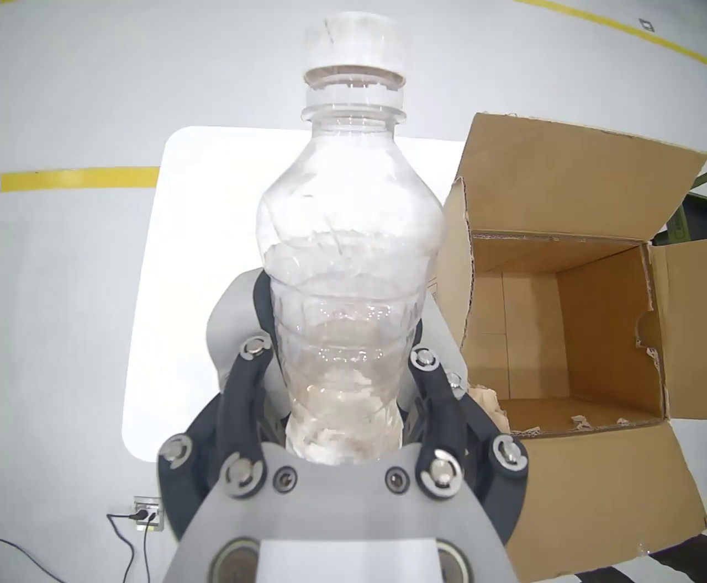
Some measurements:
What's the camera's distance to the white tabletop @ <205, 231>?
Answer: 45.5 cm
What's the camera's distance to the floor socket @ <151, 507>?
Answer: 86.7 cm
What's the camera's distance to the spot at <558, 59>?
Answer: 130.1 cm
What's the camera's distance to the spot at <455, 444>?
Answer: 6.5 cm
